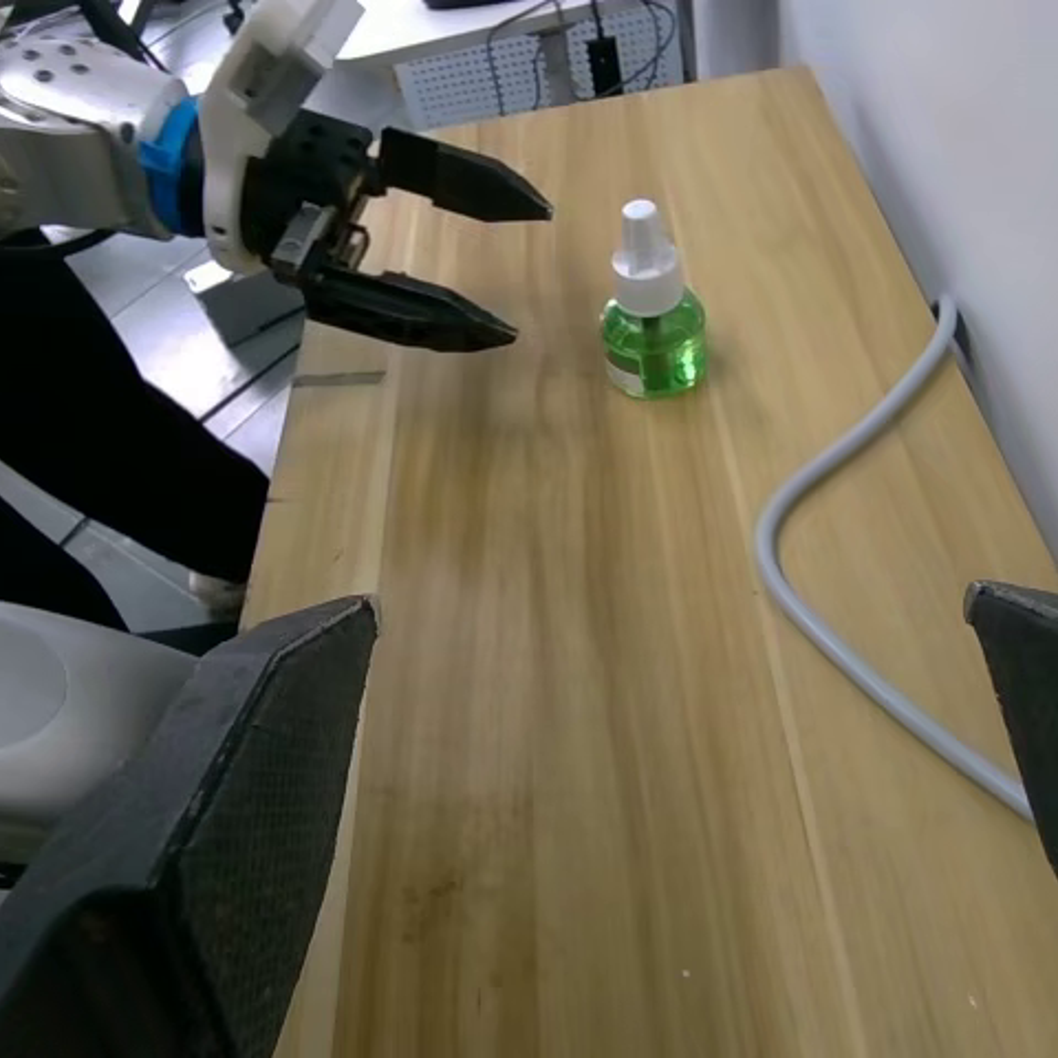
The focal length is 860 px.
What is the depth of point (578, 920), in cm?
24.2
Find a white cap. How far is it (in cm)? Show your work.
Pixel: (644, 263)
Edges: (642, 199), (652, 315)
Apparent span = √((652 - 642)² + (315 - 199)²) = 116 px
Physical span ≈ 4.3 cm
Depth = focal length × physical span / apparent span = 860 × 4.3 / 116 = 31.9 cm
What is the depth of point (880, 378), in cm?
35.2
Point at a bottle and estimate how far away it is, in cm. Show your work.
Pixel: (655, 320)
Edges: (645, 201), (656, 395)
Apparent span = √((656 - 645)² + (395 - 201)²) = 194 px
Physical span ≈ 7.6 cm
Depth = focal length × physical span / apparent span = 860 × 7.6 / 194 = 33.7 cm
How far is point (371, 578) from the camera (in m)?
0.321
